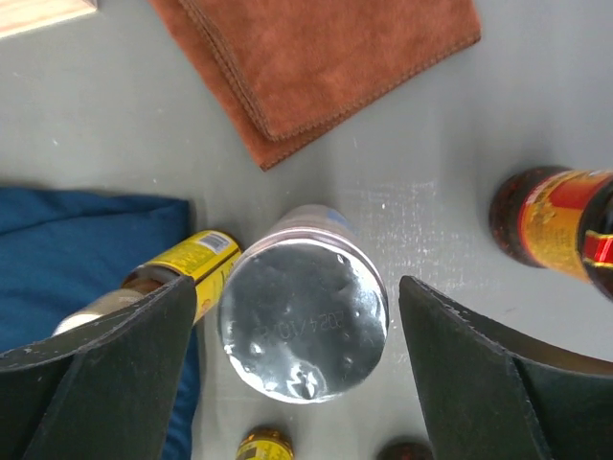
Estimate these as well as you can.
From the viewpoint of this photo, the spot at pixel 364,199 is 26.2cm away.
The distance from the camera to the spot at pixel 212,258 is 21.1cm.
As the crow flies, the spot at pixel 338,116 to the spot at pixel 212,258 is 12.4cm.
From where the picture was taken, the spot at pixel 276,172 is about 26.3cm away.
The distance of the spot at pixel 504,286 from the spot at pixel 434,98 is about 14.0cm.
